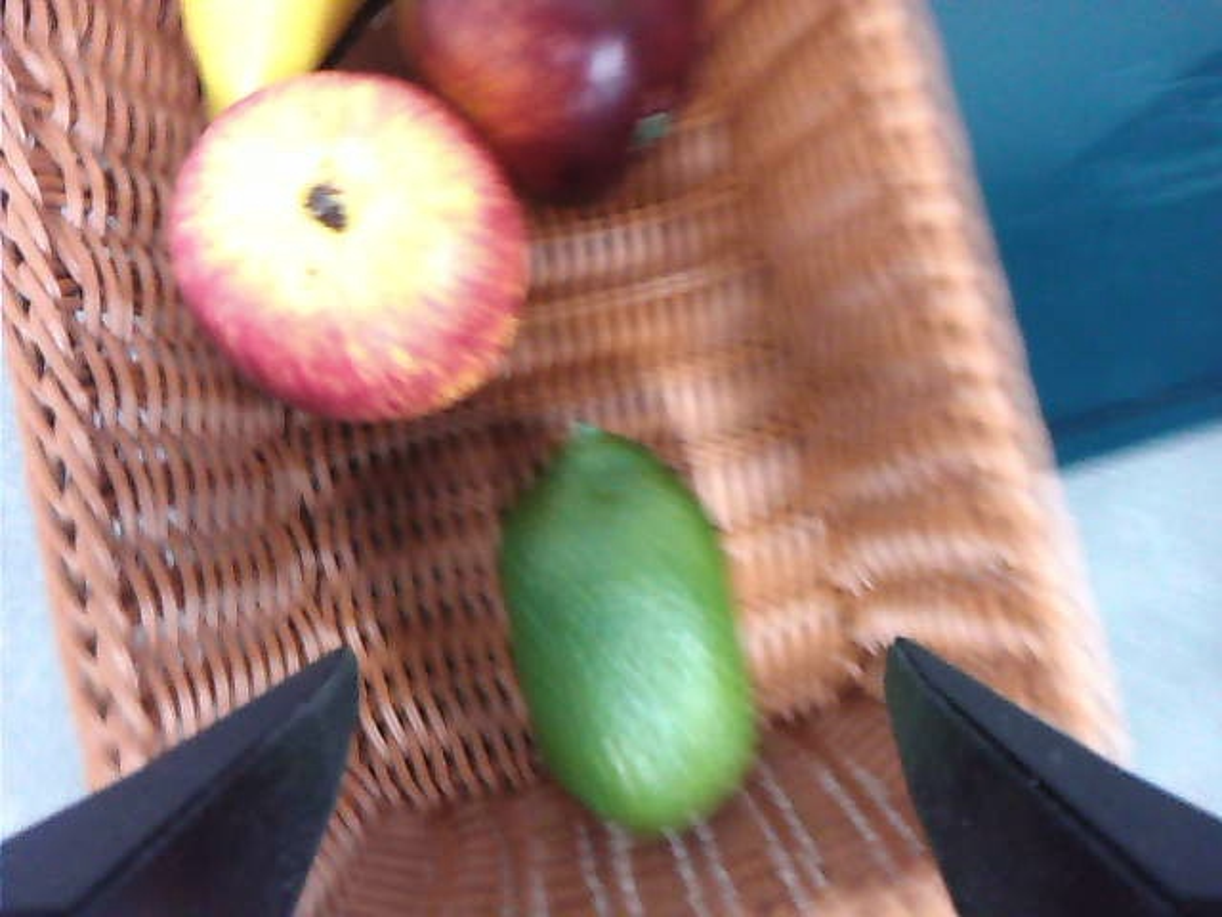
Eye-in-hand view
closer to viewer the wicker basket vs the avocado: the avocado
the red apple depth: 159 mm
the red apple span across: 63 mm
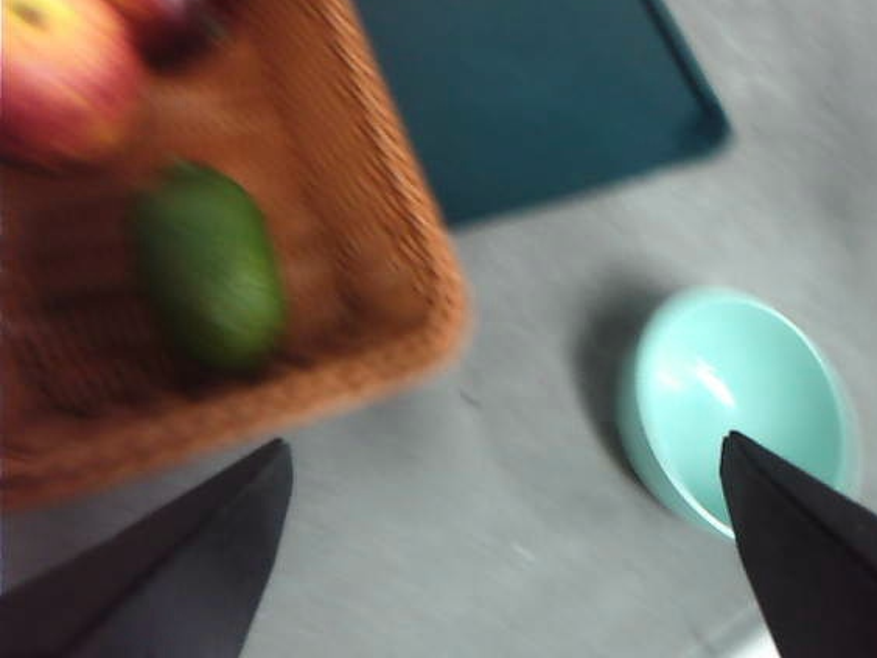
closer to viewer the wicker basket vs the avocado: the avocado
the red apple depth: 256 mm
